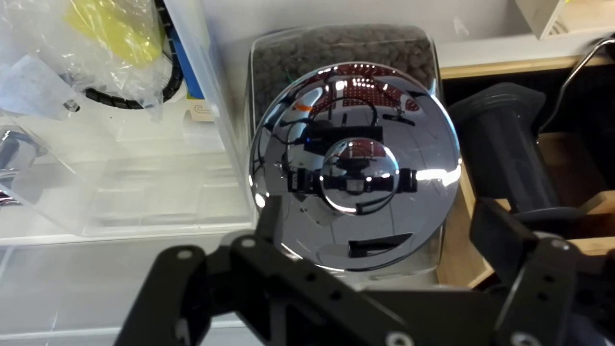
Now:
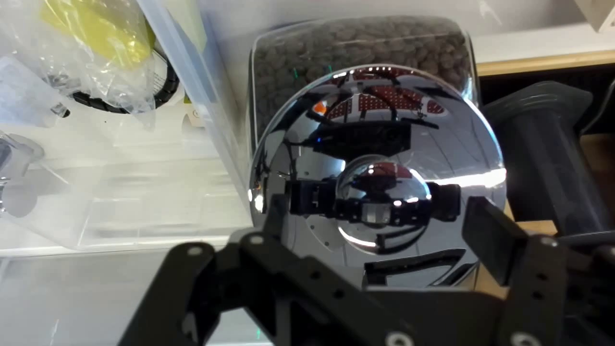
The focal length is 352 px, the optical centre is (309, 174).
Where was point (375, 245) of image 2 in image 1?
[354, 210]
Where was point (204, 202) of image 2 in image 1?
[202, 193]
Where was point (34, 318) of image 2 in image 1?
[39, 302]
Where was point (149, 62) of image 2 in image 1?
[159, 61]
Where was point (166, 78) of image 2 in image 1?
[171, 77]
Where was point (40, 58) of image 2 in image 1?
[62, 56]
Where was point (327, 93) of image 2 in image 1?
[315, 86]
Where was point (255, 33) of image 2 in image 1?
[253, 38]
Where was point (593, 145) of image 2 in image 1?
[549, 142]
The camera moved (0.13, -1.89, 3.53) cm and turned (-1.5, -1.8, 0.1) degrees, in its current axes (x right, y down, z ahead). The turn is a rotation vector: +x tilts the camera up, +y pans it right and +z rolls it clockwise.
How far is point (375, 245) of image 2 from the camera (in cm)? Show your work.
Match in image 1: (354, 210)
Lens distortion: small
Without the rotation = (354, 210) rotated by (1.5, 1.8, -0.1) degrees = (365, 201)
Parallax in y = 201 - 245 = -44 px
Pixels from centre = 201 - 174 = 27 px
Depth = (focal length · move down - pixels from centre · move ahead) / parallax = (352 · (-1.89) - 27 · 3.53) / (-44) = (-665.28 - 95.31) / (-44) = -760.59 / (-44) = 17.3 cm
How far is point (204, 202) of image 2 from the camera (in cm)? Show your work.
Match in image 1: (202, 193)
Lens distortion: small
Without the rotation = (202, 193) rotated by (1.5, 1.8, -0.1) degrees = (214, 184)
Parallax in y = 184 - 202 = -18 px
Pixels from centre = 184 - 174 = 10 px
Depth = (focal length · move down - pixels from centre · move ahead) / parallax = (352 · (-1.89) - 10 · 3.53) / (-18) = (-665.28 - 35.3) / (-18) = -700.58 / (-18) = 38.9 cm
